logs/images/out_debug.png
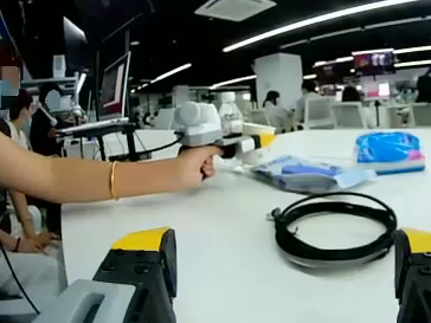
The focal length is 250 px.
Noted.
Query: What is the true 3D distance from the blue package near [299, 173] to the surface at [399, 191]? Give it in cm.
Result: 16.4cm
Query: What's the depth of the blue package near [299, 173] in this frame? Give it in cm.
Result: 39.7cm
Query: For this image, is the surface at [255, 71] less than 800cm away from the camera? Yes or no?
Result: Yes
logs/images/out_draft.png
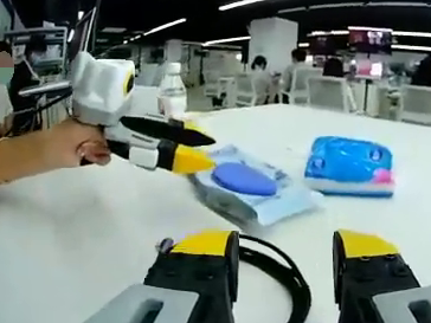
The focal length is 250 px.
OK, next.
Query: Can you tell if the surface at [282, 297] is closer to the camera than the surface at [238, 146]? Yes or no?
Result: Yes
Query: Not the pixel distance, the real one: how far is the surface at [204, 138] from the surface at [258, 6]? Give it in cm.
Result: 547.6cm
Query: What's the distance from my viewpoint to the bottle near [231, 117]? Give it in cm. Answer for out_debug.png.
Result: 56.4cm
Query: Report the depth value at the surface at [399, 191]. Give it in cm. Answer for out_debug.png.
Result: 28.6cm
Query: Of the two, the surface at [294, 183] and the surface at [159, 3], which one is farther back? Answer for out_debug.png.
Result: The surface at [159, 3]
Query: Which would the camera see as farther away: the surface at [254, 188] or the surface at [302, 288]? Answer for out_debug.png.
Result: The surface at [254, 188]
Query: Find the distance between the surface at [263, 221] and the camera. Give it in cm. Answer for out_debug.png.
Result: 29.7cm
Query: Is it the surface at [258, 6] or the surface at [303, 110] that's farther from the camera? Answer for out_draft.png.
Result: The surface at [258, 6]
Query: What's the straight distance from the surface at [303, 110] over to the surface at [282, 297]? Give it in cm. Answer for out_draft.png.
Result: 96.1cm
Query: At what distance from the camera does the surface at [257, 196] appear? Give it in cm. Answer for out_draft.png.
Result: 31.6cm
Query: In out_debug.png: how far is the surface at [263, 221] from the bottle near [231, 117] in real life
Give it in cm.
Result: 31.9cm
